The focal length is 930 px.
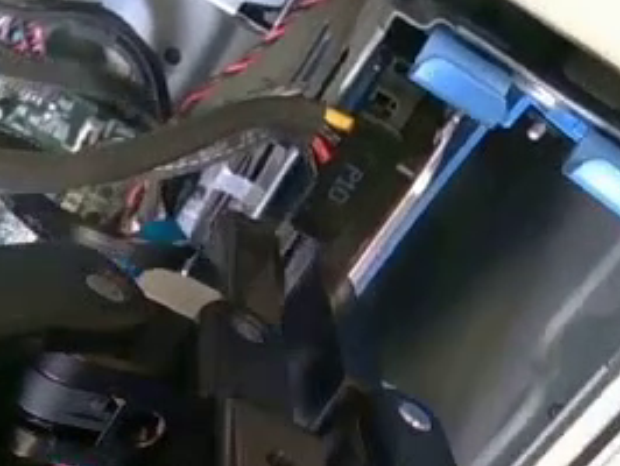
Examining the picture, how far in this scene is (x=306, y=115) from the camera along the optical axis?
15.9cm

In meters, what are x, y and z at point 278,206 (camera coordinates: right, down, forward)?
(-0.006, -0.005, 0.172)

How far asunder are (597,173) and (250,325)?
70 mm

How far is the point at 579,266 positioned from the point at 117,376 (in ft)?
0.430

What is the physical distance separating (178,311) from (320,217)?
0.158 feet

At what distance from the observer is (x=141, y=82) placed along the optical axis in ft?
0.977

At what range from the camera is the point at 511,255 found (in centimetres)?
24.2

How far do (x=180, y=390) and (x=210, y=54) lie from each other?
0.684 ft

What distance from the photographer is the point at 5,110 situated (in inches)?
11.81

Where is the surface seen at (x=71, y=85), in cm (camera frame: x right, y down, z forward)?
(-7.7, -4.7, 29.6)

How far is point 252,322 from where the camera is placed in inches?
4.85

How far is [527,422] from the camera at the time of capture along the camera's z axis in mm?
187

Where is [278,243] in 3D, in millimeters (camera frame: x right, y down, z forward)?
(-5, 2, 152)

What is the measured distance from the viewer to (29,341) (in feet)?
0.314

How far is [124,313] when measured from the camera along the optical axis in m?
0.108

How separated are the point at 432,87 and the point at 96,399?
0.080m

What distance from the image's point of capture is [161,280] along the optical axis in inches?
5.06

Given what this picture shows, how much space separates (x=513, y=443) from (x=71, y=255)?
0.361ft
